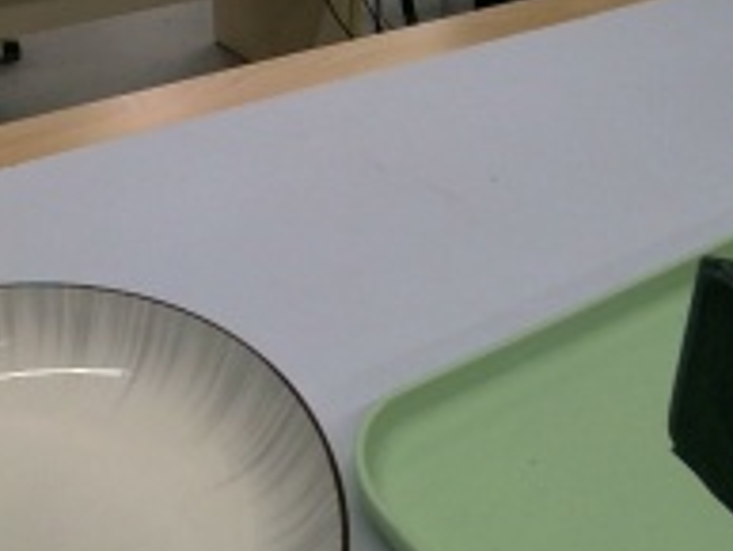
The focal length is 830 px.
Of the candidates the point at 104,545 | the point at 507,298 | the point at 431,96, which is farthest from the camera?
the point at 431,96

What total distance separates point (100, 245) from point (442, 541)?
184 mm

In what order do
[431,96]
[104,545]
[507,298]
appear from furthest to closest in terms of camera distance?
1. [431,96]
2. [507,298]
3. [104,545]

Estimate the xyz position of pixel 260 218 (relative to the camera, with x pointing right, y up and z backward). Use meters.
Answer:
(-0.047, 0.025, -0.357)

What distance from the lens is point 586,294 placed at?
33.1 cm

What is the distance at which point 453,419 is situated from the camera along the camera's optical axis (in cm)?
26.8

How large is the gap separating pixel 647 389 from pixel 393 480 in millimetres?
94

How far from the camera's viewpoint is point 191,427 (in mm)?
242

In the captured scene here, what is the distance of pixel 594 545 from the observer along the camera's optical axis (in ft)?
0.778

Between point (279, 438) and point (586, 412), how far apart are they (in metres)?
0.104

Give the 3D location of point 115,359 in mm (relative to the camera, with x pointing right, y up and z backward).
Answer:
(-79, -27, -251)

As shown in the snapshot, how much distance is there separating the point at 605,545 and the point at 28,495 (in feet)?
0.520

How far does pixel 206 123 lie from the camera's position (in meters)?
0.431

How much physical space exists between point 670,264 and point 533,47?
0.798 feet

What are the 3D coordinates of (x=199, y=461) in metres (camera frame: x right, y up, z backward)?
(-0.048, -0.054, -0.236)

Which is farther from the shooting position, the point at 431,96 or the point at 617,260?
the point at 431,96

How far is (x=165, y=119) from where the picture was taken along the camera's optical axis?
498mm

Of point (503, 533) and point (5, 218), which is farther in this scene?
point (5, 218)

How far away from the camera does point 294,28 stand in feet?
5.352

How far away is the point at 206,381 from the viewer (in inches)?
9.58

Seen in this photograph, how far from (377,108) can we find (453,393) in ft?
0.739

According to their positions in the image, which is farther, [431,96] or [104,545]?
[431,96]

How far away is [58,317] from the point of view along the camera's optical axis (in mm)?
251
